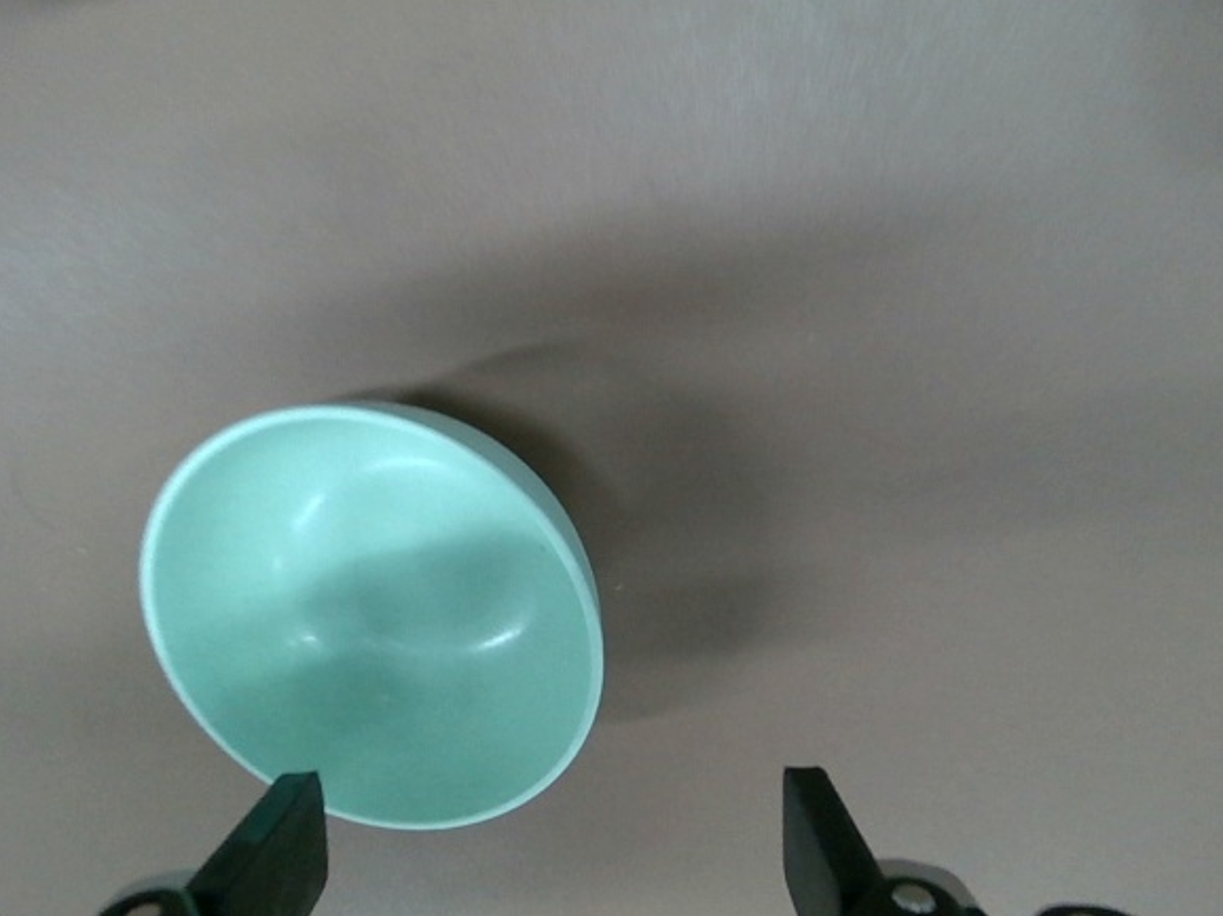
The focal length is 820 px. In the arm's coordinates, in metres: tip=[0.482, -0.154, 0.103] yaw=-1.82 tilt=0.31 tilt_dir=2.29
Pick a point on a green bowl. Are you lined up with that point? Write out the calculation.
Green bowl: at (371, 597)
Where the gripper would land: (603, 636)
Error right in the picture ≈ -0.087 m
Error up in the picture ≈ -0.018 m (measured in the arm's xy plane; from this camera angle, the point appears above the landing spot)
Picture right, in the arm's axes = (cos(yaw), sin(yaw)) = (cos(-1.82), sin(-1.82)) = (-0.247, -0.969)
Picture up, in the arm's axes = (-sin(yaw), cos(yaw)) = (0.969, -0.247)
Move = error right × picture right + error up × picture up = -0.087 × (-0.247, -0.969) + (-0.018) × (0.969, -0.247) = (0.004, 0.089) m
New position = tip + move = (0.482, -0.154) + (0.004, 0.089) = (0.486, -0.065) m
Length of the move = √(0.004² + 0.089²) = 0.089 m
Lined up (within 0.02 m)? 0.089 ≥ 0.02, so no
